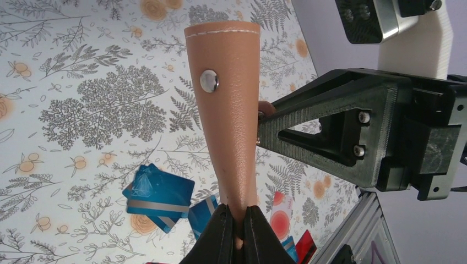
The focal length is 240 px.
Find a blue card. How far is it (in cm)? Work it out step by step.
Pixel: (162, 190)
Edge pixels: (132, 186), (191, 199)
Size in pixels = √((191 - 132)² + (199 - 186)²) = 60 px
True size ≈ 8.4 cm
Depth = focal length · true size / size in pixels = 240 · 8.4 / 60 = 33.6 cm
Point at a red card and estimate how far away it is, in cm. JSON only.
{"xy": [305, 247], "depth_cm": 48.8}
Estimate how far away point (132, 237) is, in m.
0.298
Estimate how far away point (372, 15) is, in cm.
14.1
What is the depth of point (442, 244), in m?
0.621
